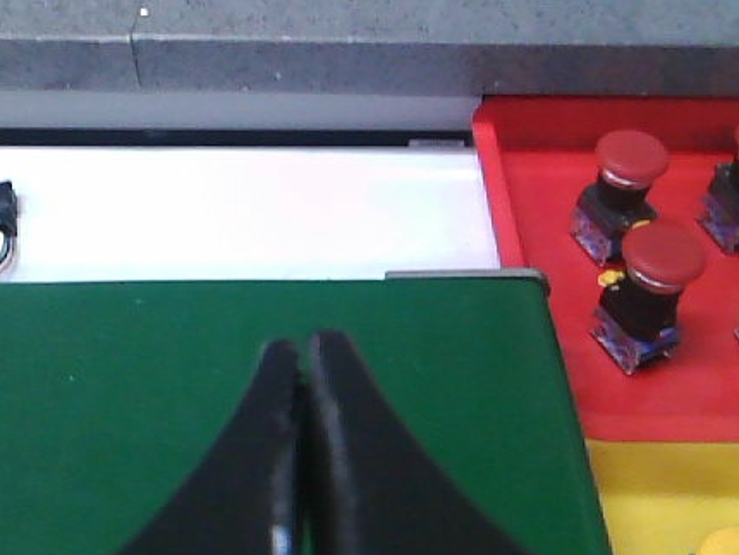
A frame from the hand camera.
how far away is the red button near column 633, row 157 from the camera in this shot Maybe 46.3 cm.
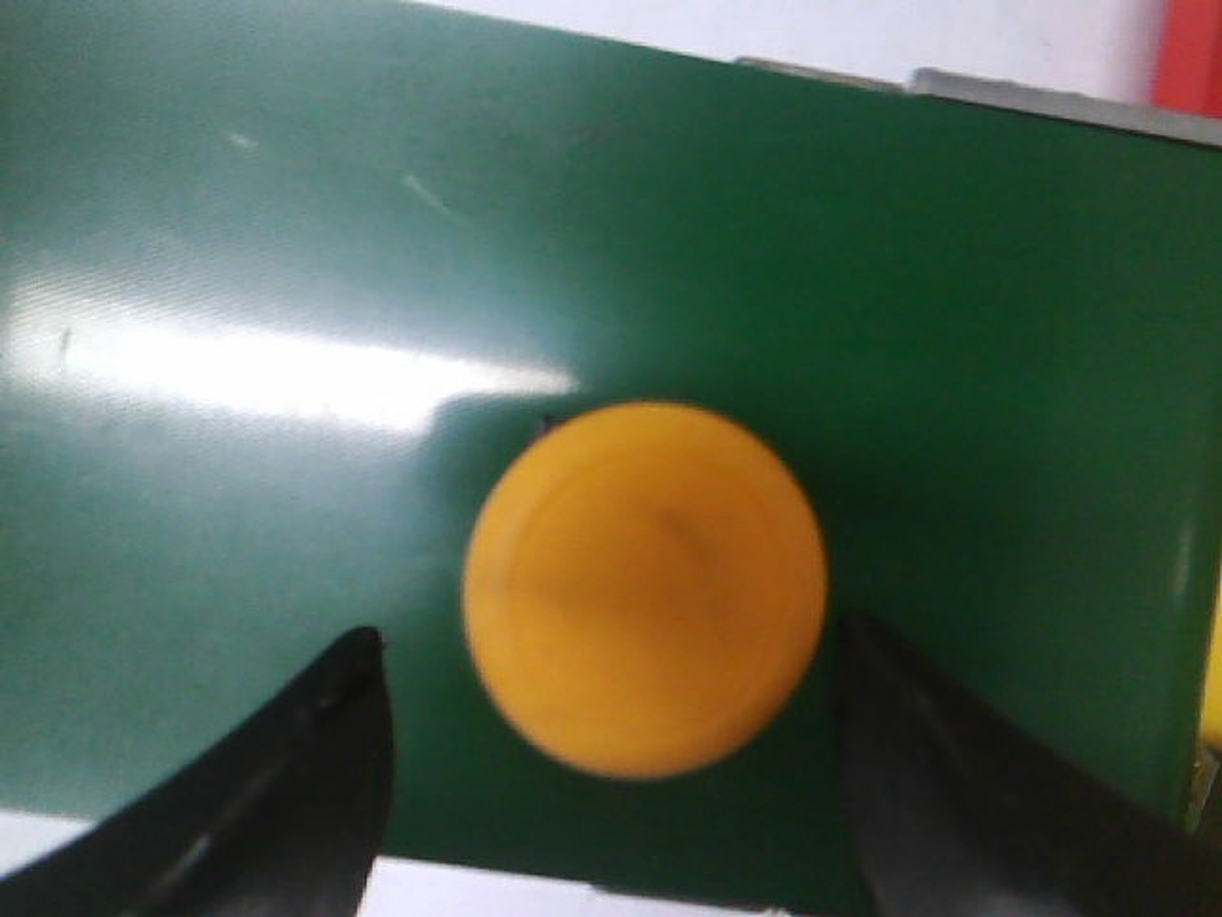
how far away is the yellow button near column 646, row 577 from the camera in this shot Maybe 11.6 cm.
